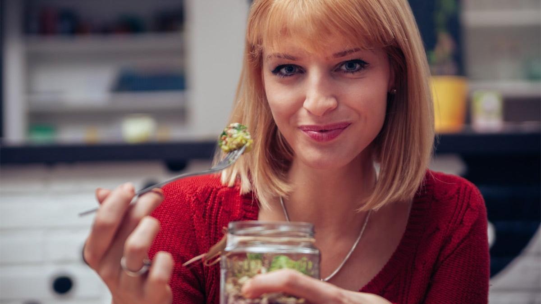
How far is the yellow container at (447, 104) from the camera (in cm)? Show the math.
Opposite edges: (449, 75), (449, 132)
True span ≈ 21.2 cm
Span in the image = 132 - 75 = 57 px
Focal length ≈ 590 px
Distance = focal length × true span / span in the image = 590 × 21.2 / 57 = 219.4 cm
